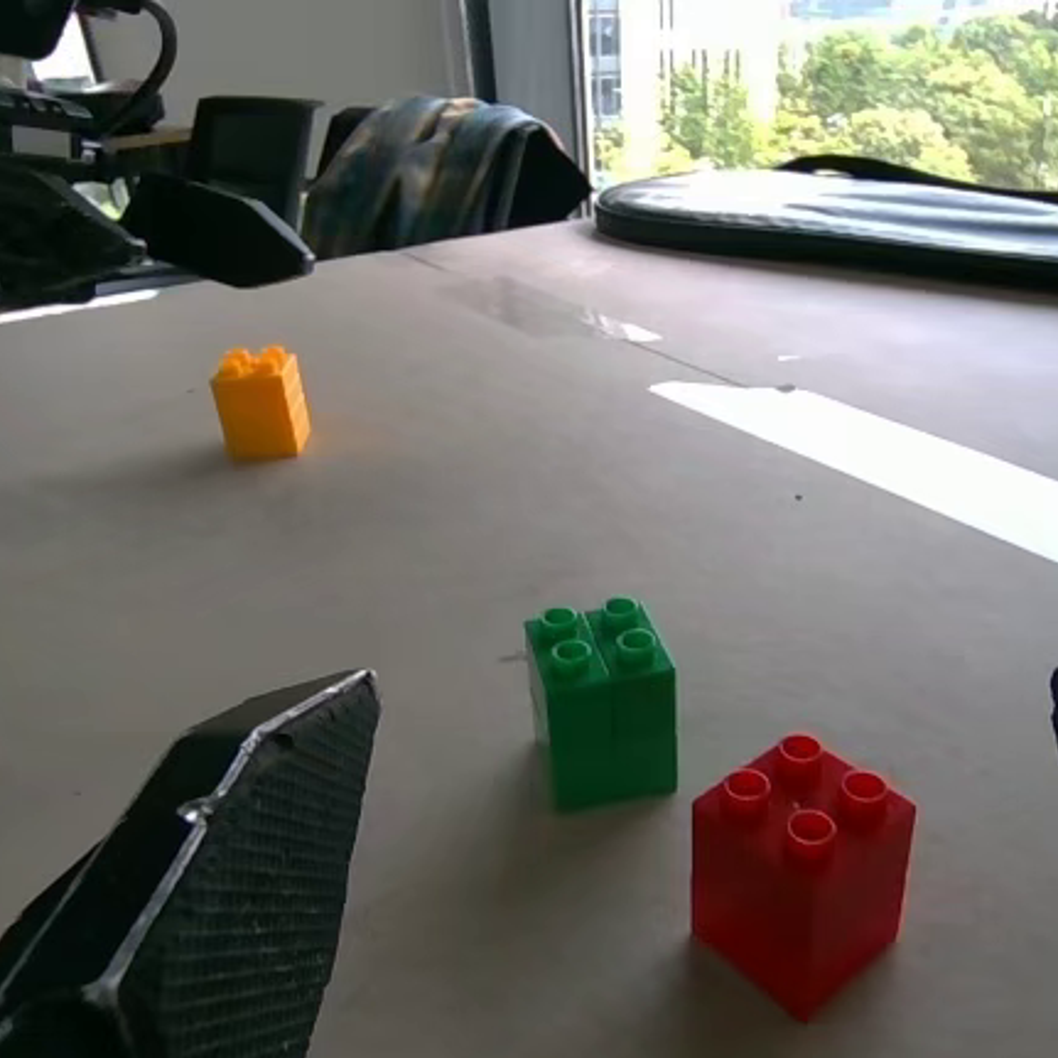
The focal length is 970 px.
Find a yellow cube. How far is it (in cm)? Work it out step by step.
Position in the image: (258, 398)
Endpoints: (250, 351), (273, 459)
Size in the image = √((273 - 250)² + (459 - 351)²) = 110 px
Actual size ≈ 4.6 cm
Depth = focal length × actual size / size in the image = 970 × 4.6 / 110 = 40.6 cm
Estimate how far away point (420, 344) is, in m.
0.552
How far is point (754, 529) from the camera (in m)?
0.347
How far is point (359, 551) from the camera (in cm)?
34.4
